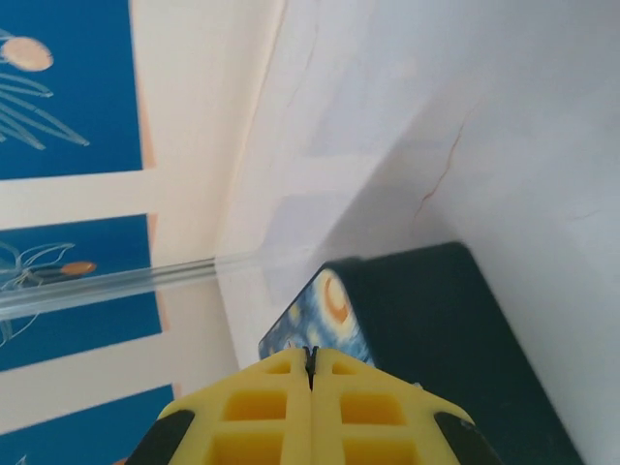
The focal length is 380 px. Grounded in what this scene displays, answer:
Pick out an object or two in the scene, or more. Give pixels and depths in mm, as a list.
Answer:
- key (312, 356): 85 mm
- painted tin (324, 310): 178 mm

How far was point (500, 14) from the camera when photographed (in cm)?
15.8

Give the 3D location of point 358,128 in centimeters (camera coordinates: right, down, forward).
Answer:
(3.5, -7.2, 26.3)

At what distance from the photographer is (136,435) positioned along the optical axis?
0.719 m

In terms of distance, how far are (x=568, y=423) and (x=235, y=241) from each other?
53.5 centimetres

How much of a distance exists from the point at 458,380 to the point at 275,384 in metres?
0.106

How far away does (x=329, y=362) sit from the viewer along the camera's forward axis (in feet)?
0.268

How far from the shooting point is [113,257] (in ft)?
2.413

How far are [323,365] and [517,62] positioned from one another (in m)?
0.148

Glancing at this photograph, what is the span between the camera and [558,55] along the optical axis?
140 mm

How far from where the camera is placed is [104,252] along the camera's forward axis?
2.307ft

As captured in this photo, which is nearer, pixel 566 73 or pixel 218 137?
pixel 566 73

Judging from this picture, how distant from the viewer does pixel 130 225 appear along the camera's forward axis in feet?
2.116

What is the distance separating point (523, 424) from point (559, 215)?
0.084 metres

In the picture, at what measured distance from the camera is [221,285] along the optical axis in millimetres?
807

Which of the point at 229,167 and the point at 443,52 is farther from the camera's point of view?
the point at 229,167

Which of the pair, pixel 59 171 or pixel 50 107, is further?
pixel 59 171

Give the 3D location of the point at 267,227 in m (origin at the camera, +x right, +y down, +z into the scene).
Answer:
(-0.050, -0.007, 0.470)
